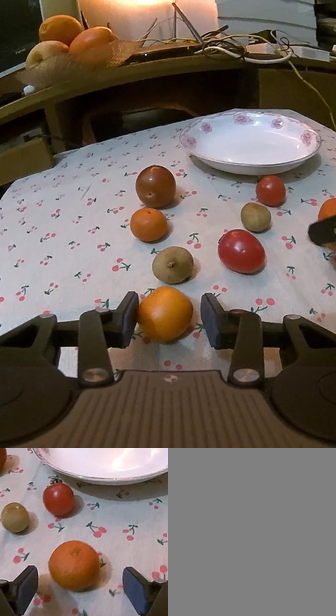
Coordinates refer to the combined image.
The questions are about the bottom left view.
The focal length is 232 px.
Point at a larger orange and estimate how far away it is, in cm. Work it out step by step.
Position in the image: (74, 565)
Endpoints: (48, 561), (100, 570)
Apparent size = √((100 - 48)² + (570 - 561)²) = 53 px
Actual size ≈ 3.5 cm
Distance from the camera = focal length · actual size / apparent size = 232 · 3.5 / 53 = 15.3 cm
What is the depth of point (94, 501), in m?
0.22
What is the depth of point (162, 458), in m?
0.24
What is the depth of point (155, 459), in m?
0.24
